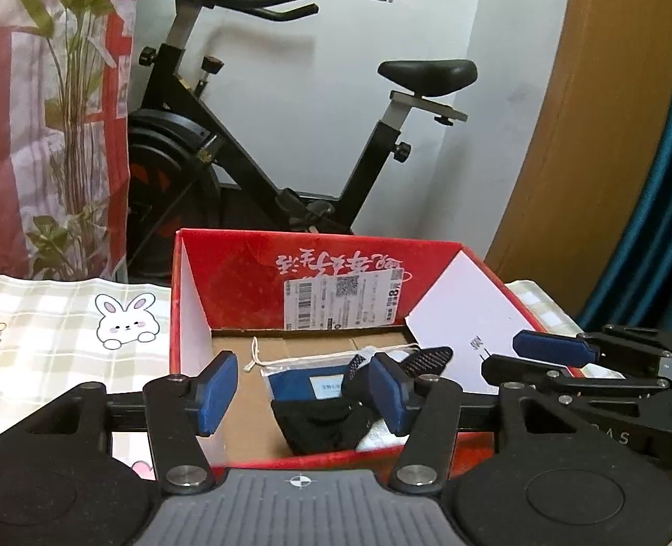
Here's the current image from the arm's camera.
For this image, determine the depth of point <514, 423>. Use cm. 7.7
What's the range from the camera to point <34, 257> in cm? 54.0
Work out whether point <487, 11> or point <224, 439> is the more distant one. point <487, 11>
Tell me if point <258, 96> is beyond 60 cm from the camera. yes
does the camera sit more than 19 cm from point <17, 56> yes
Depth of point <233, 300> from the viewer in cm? 37.3
